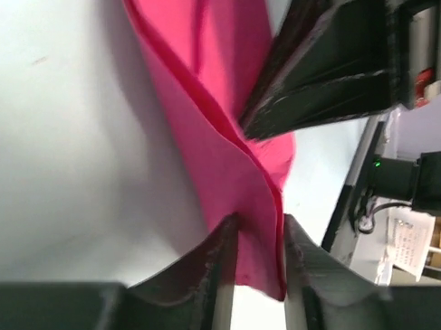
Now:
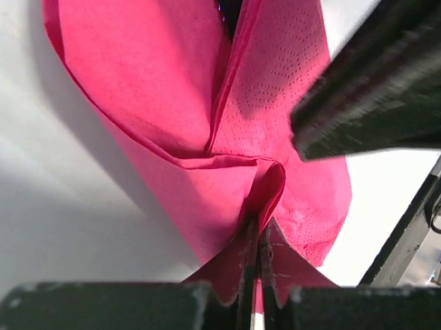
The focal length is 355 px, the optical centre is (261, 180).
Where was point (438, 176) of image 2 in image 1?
[353, 186]
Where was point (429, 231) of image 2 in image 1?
[356, 243]
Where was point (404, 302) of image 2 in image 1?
on the gripper
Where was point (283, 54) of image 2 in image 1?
out of view
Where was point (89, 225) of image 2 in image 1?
[111, 59]
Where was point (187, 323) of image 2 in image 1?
on the gripper
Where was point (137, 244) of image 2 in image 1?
[141, 102]
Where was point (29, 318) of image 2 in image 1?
on the gripper
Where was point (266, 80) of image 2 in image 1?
out of view
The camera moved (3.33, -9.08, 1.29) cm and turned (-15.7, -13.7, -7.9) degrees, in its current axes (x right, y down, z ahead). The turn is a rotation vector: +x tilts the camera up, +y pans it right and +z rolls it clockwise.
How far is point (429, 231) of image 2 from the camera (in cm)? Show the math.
Same point in image 1: (356, 243)
Lens distortion: small
Without the rotation = (356, 243) rotated by (15.7, 13.7, 7.9) degrees = (449, 166)
Disparity in y = 166 - 231 = -65 px
Pixels from centre = 166 - 180 = -14 px
Depth = (focal length * move down - pixels from centre * move ahead) / disparity = (355 * (-9.08) - (-14) * 1.29) / (-65) = (-3223.4 - (-18.06)) / (-65) = -3205.34 / (-65) = 49.3 cm
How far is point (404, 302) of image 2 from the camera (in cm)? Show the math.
Same point in image 1: it moves with the camera, so can't triangulate
Depth ≈ 3.4 cm
